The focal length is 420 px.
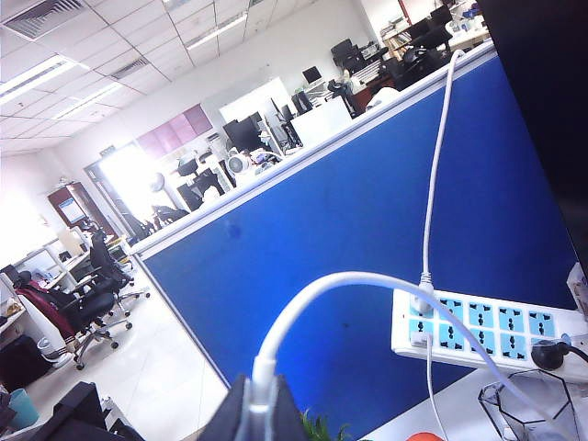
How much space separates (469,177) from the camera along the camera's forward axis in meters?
0.625

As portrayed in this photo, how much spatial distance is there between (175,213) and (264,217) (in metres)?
2.896

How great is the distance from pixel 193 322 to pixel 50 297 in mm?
4090

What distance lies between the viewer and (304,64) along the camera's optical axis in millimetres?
6762

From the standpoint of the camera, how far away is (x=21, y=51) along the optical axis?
3479mm

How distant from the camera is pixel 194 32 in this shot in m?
5.353

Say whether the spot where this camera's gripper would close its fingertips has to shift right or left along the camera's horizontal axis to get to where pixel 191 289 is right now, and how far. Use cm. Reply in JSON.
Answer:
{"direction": "left", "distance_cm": 14.5}

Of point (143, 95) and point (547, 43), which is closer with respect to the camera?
point (547, 43)

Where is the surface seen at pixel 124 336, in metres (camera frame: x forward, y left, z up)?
(4.147, 1.727, -1.162)

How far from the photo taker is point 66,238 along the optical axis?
5428 mm

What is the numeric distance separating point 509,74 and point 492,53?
272mm

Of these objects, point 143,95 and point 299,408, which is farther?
point 143,95

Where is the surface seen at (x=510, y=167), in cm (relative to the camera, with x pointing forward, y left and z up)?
(63.1, -31.7, 7.7)

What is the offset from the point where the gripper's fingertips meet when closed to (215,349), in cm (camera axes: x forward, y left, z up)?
(52.3, 11.5, -15.6)

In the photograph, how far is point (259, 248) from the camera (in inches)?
23.56

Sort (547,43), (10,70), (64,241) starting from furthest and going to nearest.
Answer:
1. (64,241)
2. (10,70)
3. (547,43)

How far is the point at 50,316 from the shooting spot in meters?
3.861

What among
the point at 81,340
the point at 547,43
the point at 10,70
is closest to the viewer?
the point at 547,43

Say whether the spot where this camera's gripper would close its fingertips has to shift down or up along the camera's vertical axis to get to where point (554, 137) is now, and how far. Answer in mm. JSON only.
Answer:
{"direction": "up", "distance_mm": 106}

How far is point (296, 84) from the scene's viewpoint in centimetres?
679.4

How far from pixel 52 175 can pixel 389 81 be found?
529.6cm

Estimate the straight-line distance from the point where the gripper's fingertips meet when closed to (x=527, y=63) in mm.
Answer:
346

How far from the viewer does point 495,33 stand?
0.350 m

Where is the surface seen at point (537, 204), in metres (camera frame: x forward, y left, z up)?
(0.650, -0.368, 0.023)

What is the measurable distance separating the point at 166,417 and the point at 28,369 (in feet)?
7.523

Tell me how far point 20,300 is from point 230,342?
13.841 ft

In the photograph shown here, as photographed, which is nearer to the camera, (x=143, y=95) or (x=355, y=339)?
(x=355, y=339)
